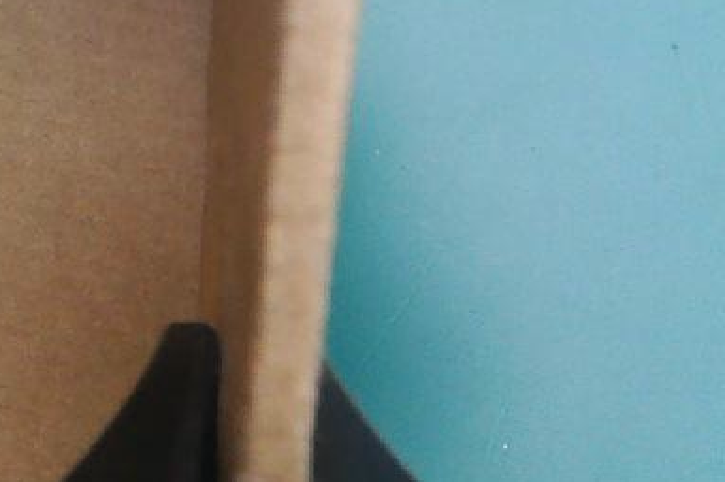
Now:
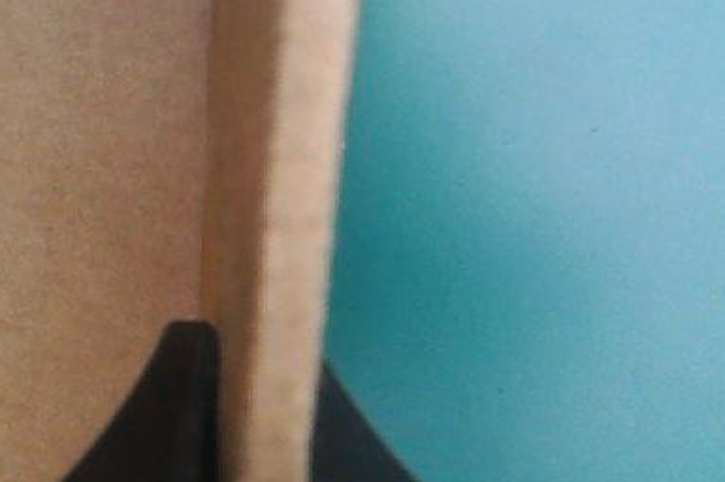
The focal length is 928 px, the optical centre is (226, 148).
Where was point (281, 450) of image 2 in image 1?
moved
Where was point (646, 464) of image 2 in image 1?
[570, 364]
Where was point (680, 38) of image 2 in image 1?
[589, 102]
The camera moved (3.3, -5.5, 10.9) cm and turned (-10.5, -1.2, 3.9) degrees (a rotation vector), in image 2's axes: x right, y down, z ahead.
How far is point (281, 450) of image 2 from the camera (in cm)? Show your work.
Match in image 1: it moved, so can't triangulate
Depth by eye ~ 7.8 cm
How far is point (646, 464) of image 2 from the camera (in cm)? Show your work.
Match in image 1: (570, 364)
Lens distortion: small
Corrected for the turn = (570, 364) rotated by (10.5, 1.2, -3.9) degrees = (592, 167)
Shift in y = 167 - 464 = -297 px
Pixels from centre = 167 - 148 = 19 px
Depth = (focal length * move down - pixels from centre * move ahead) / shift = (928 * (-5.5) - 19 * 10.9) / (-297) = (-5104 - 207.1) / (-297) = -5311.1 / (-297) = 17.9 cm
